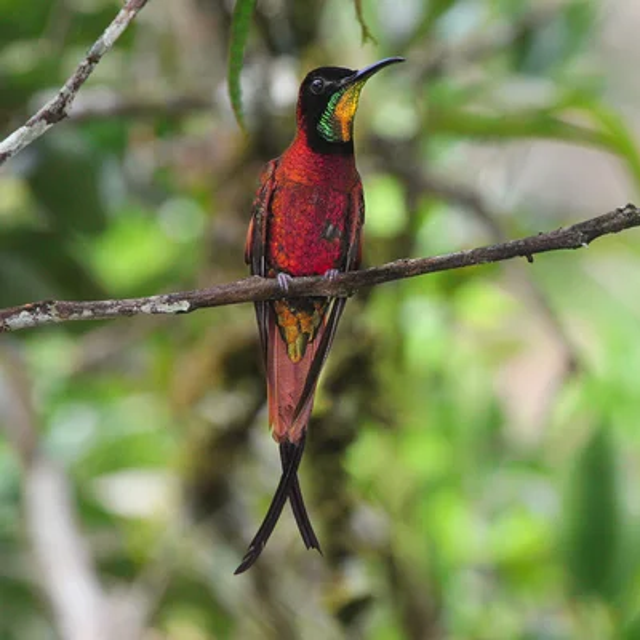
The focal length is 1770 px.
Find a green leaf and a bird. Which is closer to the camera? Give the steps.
Green leaf: at (594, 522), depth ≈ 99.1 cm
Bird: at (306, 245), depth ≈ 57.6 cm
Compare the depths: 57.6 < 99.1
Closer to the camera: bird
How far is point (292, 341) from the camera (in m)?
0.549
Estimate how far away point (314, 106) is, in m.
0.554
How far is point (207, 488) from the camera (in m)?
1.105
